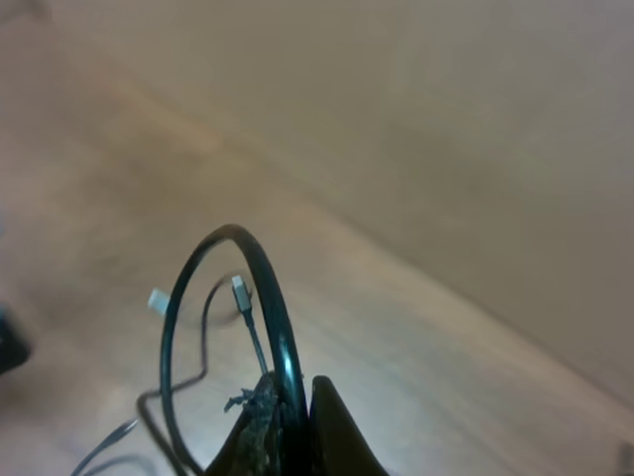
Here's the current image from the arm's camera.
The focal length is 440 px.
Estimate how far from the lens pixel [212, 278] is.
59.3 cm
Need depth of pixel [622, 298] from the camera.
48.7 cm
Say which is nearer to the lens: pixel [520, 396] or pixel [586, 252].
pixel [586, 252]
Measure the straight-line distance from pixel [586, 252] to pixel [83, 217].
64.3 cm
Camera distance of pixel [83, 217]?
61.3 cm
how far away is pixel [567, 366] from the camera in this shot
60.0 cm
